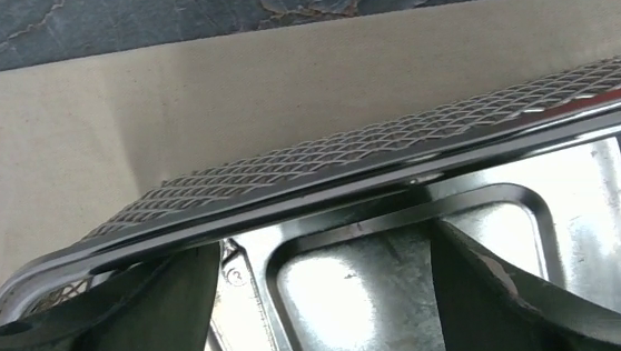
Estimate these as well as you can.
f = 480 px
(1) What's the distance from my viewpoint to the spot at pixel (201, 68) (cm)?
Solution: 15.2 cm
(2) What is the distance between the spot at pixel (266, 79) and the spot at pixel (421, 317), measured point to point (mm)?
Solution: 96 mm
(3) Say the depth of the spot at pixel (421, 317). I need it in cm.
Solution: 16.5 cm
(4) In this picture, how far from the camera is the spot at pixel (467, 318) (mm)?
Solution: 107 mm
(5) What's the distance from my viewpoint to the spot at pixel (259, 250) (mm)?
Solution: 161 mm
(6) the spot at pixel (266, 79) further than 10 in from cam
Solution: no
